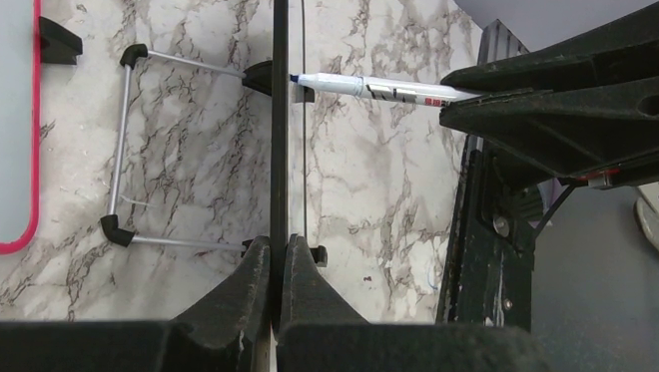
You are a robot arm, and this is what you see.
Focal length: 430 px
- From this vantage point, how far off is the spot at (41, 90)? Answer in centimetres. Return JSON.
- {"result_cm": 28.4}
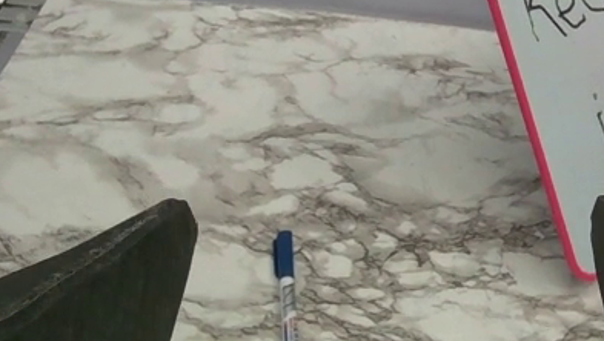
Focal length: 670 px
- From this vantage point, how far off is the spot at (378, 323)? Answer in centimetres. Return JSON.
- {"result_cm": 46.5}
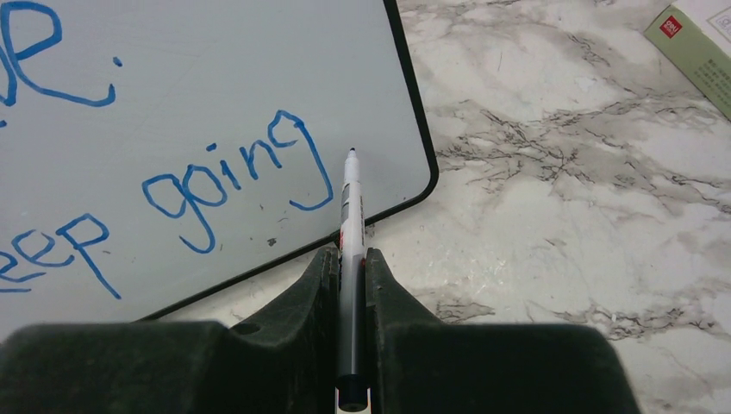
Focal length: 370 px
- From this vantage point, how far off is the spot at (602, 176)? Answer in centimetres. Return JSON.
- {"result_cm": 27.4}
